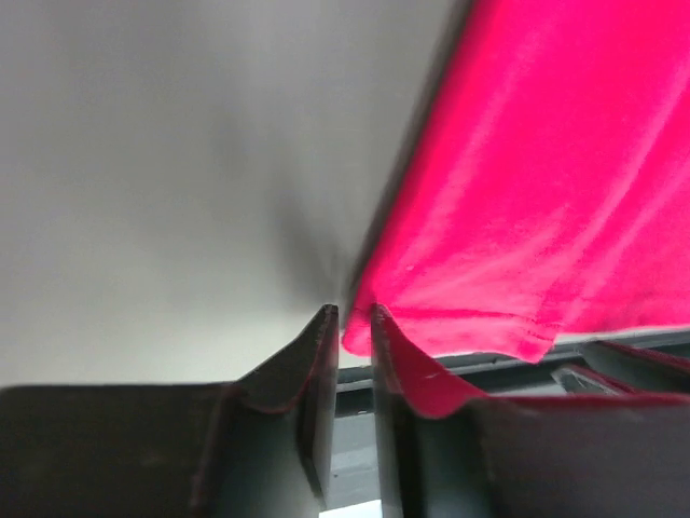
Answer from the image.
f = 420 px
which farther the point at 424,282 vs the point at 563,303: The point at 563,303
nearest to cam (the point at 566,348|the point at 615,248): The point at 615,248
the point at 488,75 depth value: 10.5 cm
the point at 141,355 observed depth: 14.6 cm
